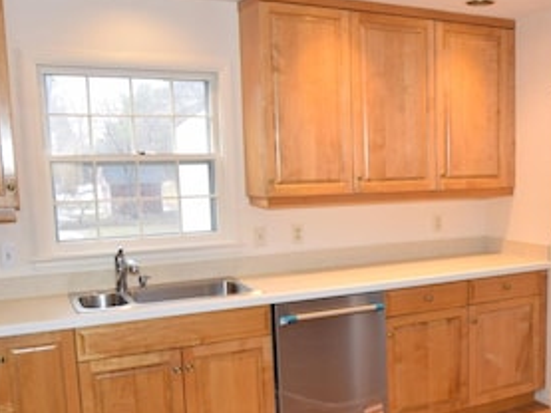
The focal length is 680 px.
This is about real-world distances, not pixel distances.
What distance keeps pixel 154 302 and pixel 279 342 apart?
24.6 inches

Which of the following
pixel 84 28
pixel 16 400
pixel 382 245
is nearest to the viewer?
pixel 16 400

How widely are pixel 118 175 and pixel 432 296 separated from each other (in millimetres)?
1744

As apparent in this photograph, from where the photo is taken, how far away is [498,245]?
430 centimetres

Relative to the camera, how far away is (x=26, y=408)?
117 inches

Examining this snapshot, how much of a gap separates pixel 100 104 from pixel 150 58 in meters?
0.33

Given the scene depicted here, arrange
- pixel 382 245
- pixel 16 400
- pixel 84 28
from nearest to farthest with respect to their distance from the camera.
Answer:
pixel 16 400 < pixel 84 28 < pixel 382 245

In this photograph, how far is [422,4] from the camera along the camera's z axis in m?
3.71

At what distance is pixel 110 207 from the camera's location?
12.0 ft

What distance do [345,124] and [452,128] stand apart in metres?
0.70

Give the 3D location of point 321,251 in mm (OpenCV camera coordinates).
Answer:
(281, 267, 4010)

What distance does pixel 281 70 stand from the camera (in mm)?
3534

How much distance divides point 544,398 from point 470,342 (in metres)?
0.72

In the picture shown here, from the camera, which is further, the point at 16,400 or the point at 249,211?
the point at 249,211

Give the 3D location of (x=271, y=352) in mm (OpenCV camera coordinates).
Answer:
(-9, 705, 3286)

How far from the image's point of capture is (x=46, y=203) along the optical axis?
349cm

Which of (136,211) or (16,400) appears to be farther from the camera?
(136,211)

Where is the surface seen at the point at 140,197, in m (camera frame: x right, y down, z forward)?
(-0.67, -0.04, 3.69)

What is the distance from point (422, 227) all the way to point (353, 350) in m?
1.19

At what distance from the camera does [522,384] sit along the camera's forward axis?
384cm

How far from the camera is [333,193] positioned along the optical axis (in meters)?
3.66

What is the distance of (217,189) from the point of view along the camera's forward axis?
3.78m
